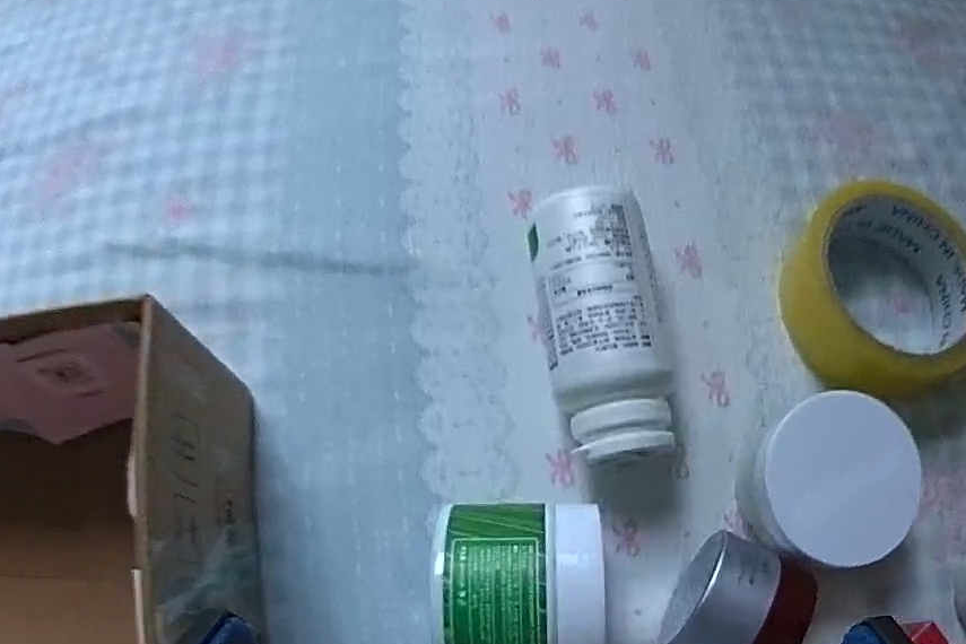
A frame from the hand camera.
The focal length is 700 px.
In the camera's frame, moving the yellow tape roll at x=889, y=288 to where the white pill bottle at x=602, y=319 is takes 13.8 cm to the left, 2.6 cm down and 5.1 cm back.
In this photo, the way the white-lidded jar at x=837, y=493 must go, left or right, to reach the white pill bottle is left.
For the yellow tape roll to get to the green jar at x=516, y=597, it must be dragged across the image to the left.
